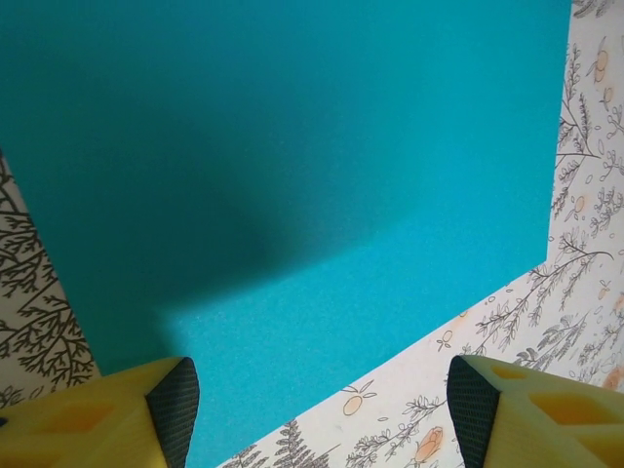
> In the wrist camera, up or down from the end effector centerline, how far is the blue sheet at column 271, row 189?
up by 3.9 cm
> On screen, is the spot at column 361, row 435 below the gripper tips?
yes
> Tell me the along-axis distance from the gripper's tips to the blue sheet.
~2.6 cm
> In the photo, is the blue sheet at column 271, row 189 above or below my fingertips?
above
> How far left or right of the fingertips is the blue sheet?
left by 1.3 cm
